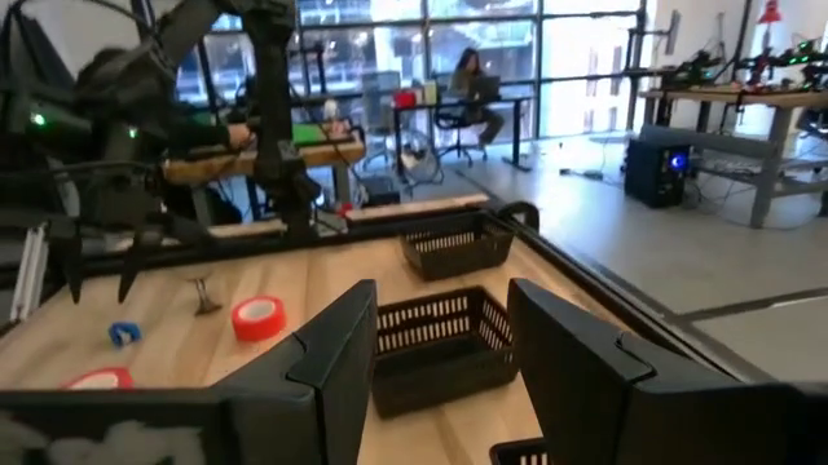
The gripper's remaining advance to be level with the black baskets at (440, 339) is 28.7 cm.
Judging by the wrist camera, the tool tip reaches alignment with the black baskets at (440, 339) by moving down.
